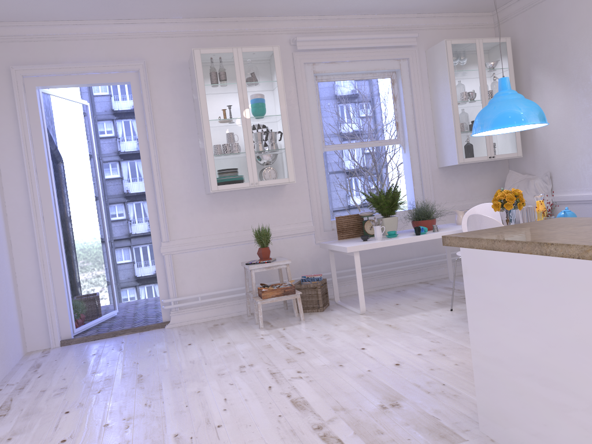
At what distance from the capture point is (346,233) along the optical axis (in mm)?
5162

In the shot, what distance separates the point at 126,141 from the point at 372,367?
20.3 ft

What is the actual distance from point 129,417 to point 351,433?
128 cm

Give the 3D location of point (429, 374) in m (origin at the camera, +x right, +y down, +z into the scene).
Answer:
(0.76, 0.87, 2.91)

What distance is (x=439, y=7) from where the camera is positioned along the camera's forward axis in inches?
217

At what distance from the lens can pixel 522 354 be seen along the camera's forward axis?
6.16ft

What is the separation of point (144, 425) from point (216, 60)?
324 cm

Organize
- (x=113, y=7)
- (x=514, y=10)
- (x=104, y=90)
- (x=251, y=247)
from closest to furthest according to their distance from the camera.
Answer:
(x=113, y=7) → (x=251, y=247) → (x=514, y=10) → (x=104, y=90)

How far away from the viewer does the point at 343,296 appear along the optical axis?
5.40m

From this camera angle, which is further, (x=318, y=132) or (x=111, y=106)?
(x=111, y=106)

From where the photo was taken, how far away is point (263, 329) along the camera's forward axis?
174 inches

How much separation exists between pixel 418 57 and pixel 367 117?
875mm

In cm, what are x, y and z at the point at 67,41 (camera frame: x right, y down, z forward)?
(-210, -166, 471)

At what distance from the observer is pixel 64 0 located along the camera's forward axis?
13.8ft

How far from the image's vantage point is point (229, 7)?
4799mm

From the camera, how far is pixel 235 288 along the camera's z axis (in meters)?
5.10

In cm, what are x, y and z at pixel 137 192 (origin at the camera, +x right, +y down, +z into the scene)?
(-250, -47, 809)

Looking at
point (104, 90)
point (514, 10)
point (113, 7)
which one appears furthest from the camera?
point (104, 90)

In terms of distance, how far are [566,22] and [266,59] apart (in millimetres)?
2959

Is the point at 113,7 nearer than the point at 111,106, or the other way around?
the point at 113,7

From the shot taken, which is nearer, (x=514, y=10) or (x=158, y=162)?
(x=158, y=162)

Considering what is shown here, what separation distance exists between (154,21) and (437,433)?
432cm

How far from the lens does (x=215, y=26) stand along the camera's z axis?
16.6 feet
